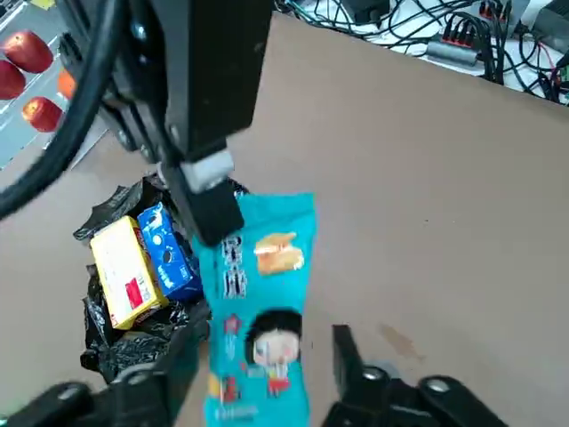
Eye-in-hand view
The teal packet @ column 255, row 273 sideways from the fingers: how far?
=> 0.8 centimetres left.
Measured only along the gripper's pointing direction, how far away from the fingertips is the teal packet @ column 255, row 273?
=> 3.6 centimetres.
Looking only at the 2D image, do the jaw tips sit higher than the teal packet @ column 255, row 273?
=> No.
